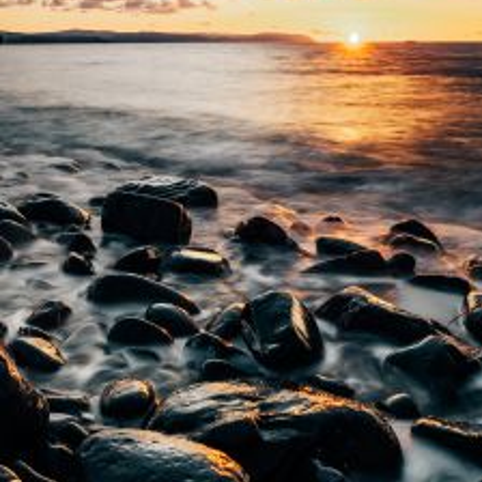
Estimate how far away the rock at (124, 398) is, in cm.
361.1
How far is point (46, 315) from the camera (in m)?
4.945
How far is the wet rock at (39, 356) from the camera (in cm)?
423.0
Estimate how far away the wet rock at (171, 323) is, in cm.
477.3
